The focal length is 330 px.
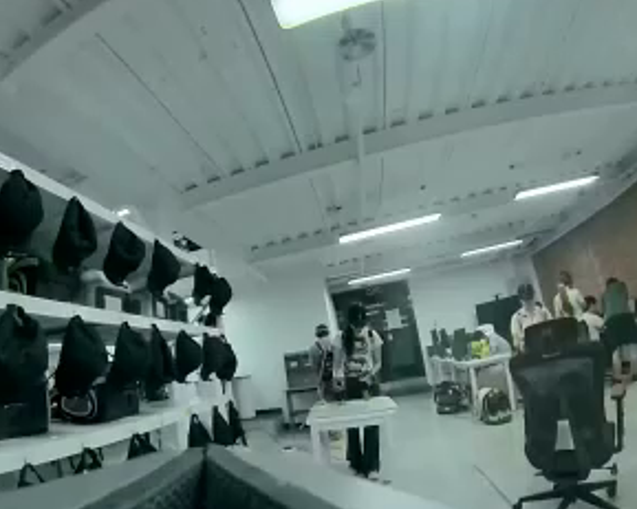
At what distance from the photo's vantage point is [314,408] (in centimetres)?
259.4

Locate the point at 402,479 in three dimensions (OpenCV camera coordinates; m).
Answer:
(0.825, 1.869, 2.591)

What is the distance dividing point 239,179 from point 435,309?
4.04 metres

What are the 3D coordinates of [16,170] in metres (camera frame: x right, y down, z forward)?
(-0.835, -0.273, 0.687)

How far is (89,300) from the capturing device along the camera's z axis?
3.672ft

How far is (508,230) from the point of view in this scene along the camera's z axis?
215.00 inches

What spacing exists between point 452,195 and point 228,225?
2.98 meters

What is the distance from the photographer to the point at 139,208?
8.655 ft

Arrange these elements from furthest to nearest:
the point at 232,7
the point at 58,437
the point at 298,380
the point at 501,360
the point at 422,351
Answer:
the point at 422,351, the point at 298,380, the point at 501,360, the point at 232,7, the point at 58,437

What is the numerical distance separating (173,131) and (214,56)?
70.6 cm

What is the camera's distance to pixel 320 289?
17.311 feet

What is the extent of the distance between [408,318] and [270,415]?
275.7 centimetres

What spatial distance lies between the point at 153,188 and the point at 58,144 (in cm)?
98.3

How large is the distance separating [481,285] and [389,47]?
445.4 centimetres

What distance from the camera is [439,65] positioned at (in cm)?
228.6

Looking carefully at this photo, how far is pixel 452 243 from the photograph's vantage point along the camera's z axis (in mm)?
5541

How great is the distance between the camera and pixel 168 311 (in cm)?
167.8

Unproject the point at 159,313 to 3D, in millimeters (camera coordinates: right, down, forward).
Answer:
(-796, 302, 1539)

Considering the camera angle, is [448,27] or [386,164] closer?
[448,27]

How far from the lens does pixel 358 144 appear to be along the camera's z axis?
2650 mm

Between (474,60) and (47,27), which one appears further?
(474,60)

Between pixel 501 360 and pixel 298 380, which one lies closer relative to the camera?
pixel 501 360

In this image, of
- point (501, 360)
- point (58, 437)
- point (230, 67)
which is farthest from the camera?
point (501, 360)
